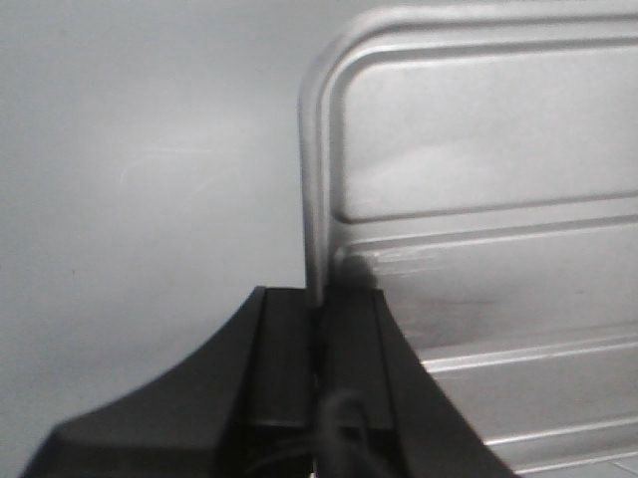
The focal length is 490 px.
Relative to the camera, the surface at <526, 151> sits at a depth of 5 inches.
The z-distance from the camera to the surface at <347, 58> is 4 inches.
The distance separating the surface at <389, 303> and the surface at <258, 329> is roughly 2 inches.
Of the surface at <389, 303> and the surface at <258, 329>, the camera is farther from the surface at <389, 303>.
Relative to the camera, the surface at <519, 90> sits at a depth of 5 inches.
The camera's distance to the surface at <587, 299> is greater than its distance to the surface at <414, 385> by 3 inches.
